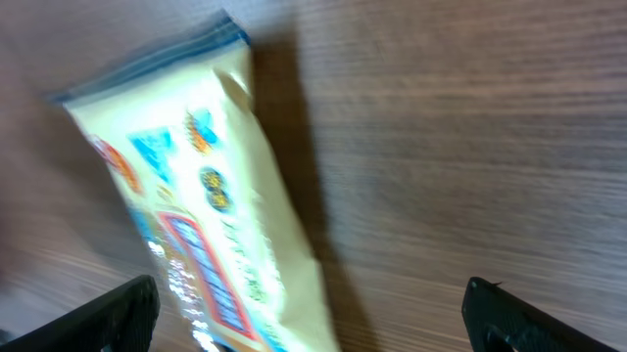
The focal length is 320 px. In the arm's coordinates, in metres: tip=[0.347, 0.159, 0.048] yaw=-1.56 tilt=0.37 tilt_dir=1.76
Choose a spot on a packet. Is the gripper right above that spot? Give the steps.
Packet: pixel (164, 117)
Where the gripper would land: (359, 192)
Gap right in the image ≈ -0.081 m
Gap up in the image ≈ 0.034 m
Image right, in the arm's axes = (cos(yaw), sin(yaw)) = (cos(-1.56), sin(-1.56)) = (0.011, -1.000)
Image up, in the arm's axes = (-sin(yaw), cos(yaw)) = (1.000, 0.011)
Move = gap right * image right + gap up * image up = -0.081 * (0.011, -1.000) + 0.034 * (1.000, 0.011) = (0.033, 0.081) m
New position = tip + move = (0.347, 0.159) + (0.033, 0.081) = (0.380, 0.240) m
Distance to move = sqrt(0.033^2 + 0.081^2) = 0.087 m
Lined up (within 0.02 m)? 0.087 >= 0.02, so no
